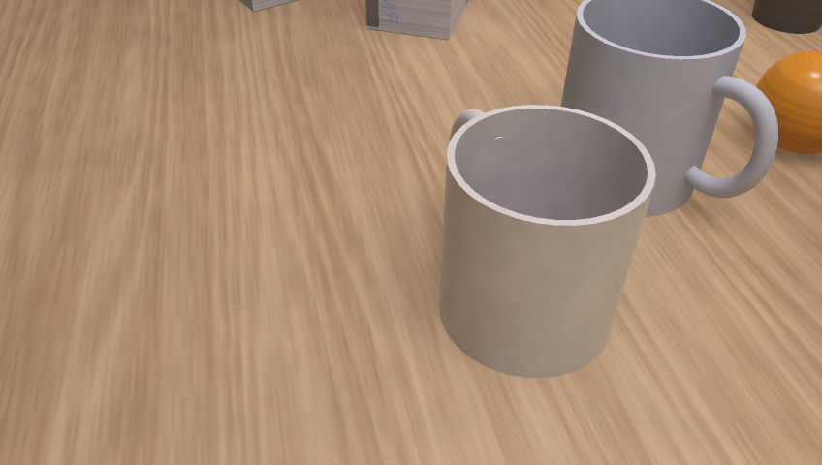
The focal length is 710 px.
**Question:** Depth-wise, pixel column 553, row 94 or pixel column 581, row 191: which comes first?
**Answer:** Pixel column 581, row 191.

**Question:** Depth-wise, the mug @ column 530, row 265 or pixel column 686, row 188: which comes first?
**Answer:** The mug @ column 530, row 265.

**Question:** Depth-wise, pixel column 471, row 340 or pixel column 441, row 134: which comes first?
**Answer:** Pixel column 471, row 340.

